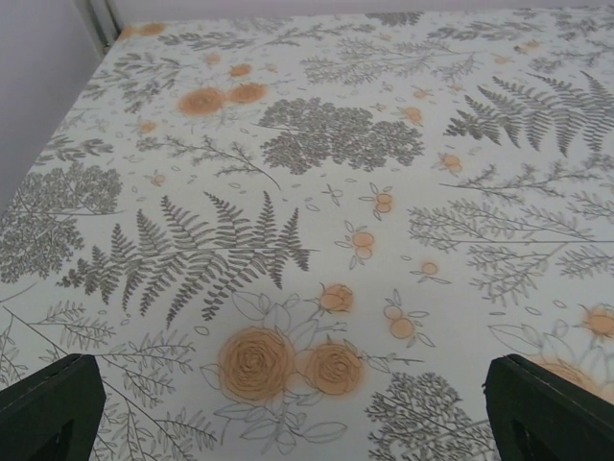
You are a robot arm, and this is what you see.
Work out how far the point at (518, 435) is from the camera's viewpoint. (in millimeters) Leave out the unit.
85
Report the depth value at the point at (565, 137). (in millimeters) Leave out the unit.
307
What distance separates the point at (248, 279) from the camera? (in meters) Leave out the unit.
0.245
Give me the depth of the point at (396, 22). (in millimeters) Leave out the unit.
422
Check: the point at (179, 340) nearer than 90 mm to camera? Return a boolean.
false
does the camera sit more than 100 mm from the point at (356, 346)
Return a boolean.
true
